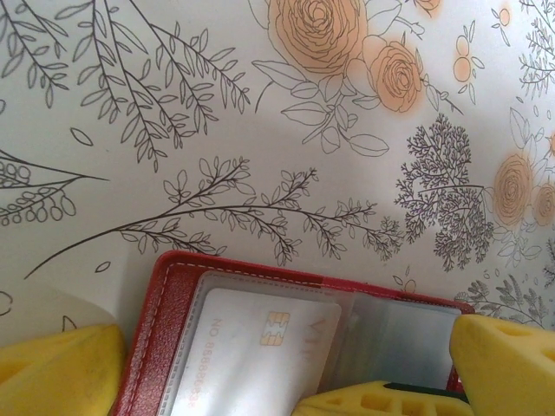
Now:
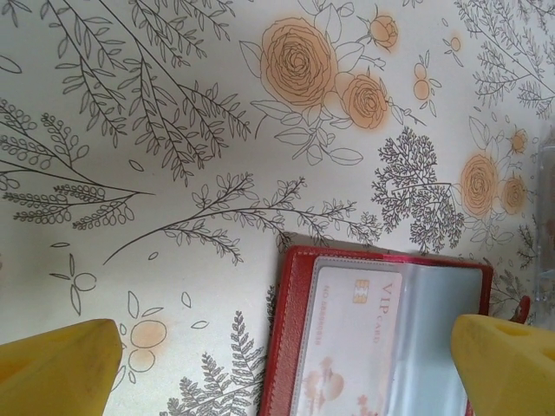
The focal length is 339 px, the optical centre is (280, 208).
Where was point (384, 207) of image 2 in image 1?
[408, 212]
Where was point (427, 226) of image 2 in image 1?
[453, 236]
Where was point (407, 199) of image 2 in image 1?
[434, 203]
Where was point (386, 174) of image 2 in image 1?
[414, 171]
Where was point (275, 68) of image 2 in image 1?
[288, 19]
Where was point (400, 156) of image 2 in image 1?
[431, 150]
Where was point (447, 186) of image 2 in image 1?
[479, 190]
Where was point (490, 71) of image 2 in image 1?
[537, 55]
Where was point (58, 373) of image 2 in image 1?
on the gripper
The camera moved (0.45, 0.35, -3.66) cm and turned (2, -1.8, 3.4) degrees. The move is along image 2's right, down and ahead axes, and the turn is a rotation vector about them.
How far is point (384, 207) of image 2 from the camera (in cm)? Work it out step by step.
In image 1: (408, 212)
Lens distortion: small
Corrected for the turn = (408, 212) rotated by (-2, 1.8, -3.4) degrees = (421, 216)
Shift in x = 421 - 384 = 37 px
Pixels from centre = 421 - 280 = 141 px
Depth = (focal length * move right - pixels from centre * move ahead) / shift = (339 * 0.45 - 141 * (-3.66)) / 37 = (152.55 - (-516.06)) / 37 = 668.61 / 37 = 18.1 cm
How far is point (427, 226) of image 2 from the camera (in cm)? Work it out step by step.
In image 1: (453, 236)
Lens distortion: small
Corrected for the turn = (453, 236) rotated by (-2, 1.8, -3.4) degrees = (469, 238)
Shift in x = 469 - 427 = 42 px
Pixels from centre = 469 - 280 = 189 px
Depth = (focal length * move right - pixels from centre * move ahead) / shift = (339 * 0.45 - 189 * (-3.66)) / 42 = (152.55 - (-691.74)) / 42 = 844.29 / 42 = 20.1 cm
